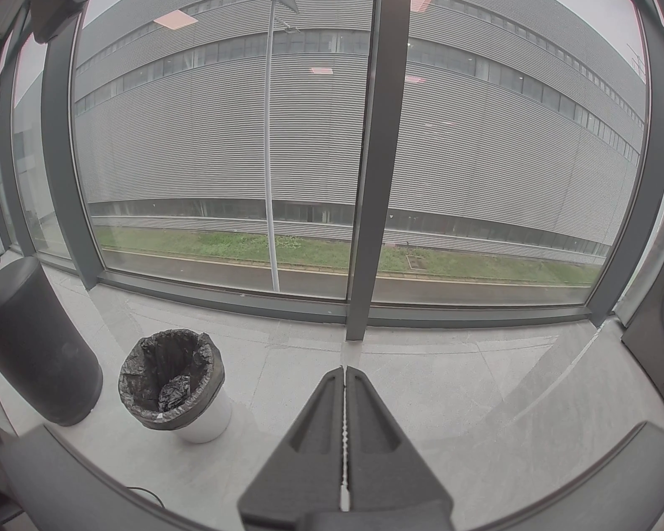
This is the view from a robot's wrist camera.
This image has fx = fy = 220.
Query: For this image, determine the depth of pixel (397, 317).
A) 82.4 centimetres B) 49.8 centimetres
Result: A
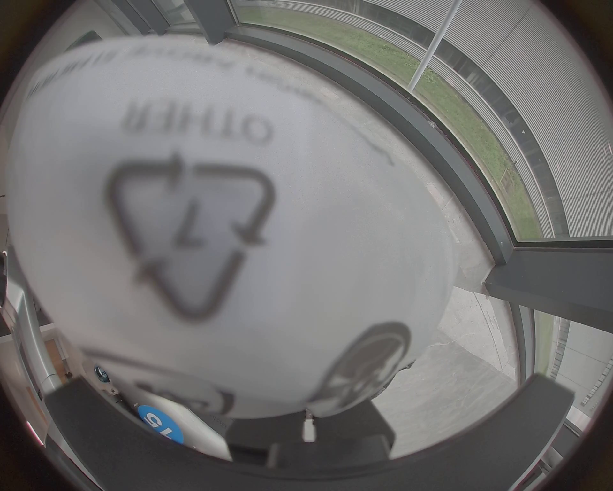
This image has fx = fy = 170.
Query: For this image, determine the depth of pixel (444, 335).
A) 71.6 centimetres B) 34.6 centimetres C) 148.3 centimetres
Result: B
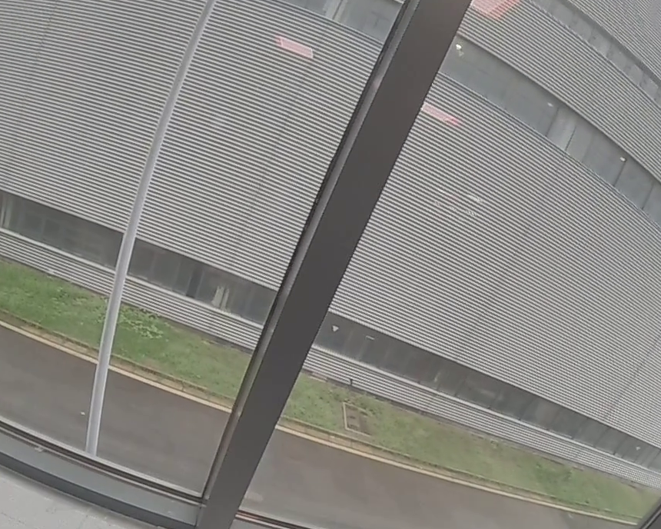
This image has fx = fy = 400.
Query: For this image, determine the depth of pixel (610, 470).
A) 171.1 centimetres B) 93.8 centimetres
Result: B
